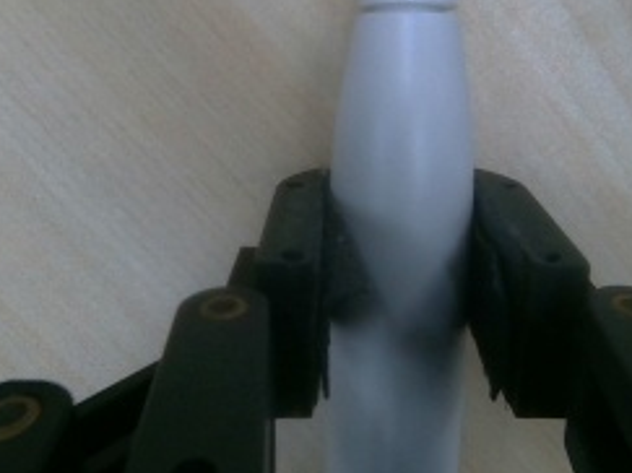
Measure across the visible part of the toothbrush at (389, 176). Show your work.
True span ≈ 2.1 cm
Endpoints: (331, 176), (471, 177)
Apparent span = sqrt((471 - 331)^2 + (177 - 176)^2) = 140 px
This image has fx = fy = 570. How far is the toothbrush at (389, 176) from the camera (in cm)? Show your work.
Depth = focal length * true span / apparent span = 570 * 2.1 / 140 = 8.6 cm
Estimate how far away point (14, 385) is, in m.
0.060
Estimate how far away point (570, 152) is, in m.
0.114
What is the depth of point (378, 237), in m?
0.082
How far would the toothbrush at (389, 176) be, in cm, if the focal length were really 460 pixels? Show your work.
Depth = focal length * true span / apparent span = 460 * 2.1 / 140 = 6.9 cm
